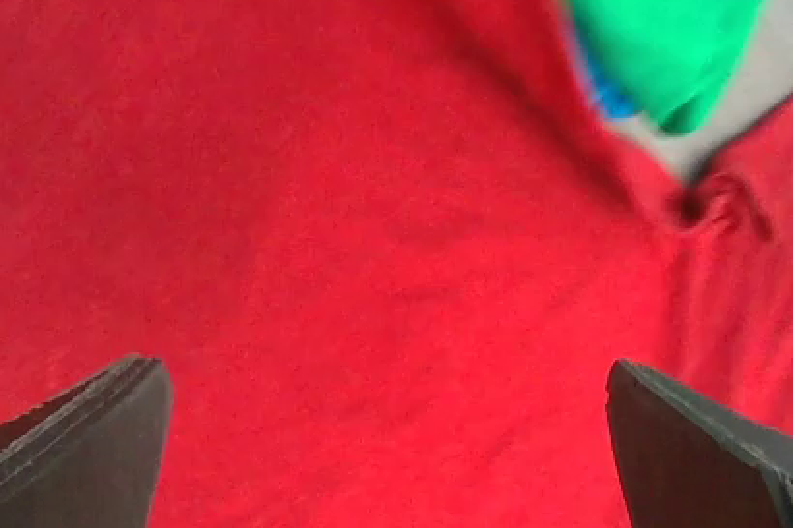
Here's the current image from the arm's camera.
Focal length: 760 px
What's the straight-line gap from fingertip to the red fabric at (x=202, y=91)? (Unit: centimeters) Leave out the unit.
=> 14.7
